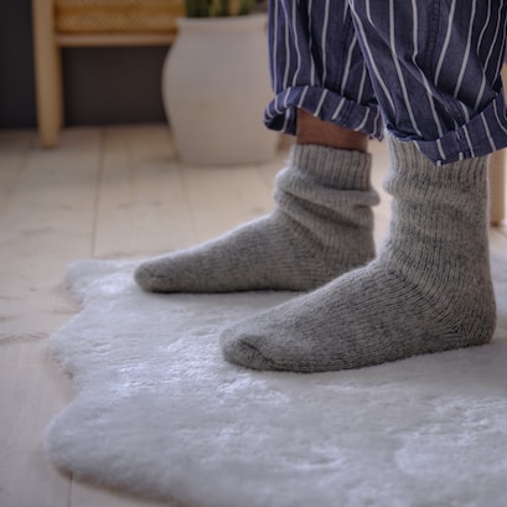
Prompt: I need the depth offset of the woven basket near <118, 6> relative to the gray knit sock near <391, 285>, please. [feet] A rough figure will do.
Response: 3

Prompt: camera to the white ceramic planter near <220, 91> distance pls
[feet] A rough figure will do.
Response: 9

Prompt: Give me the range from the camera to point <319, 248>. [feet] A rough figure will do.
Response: 6

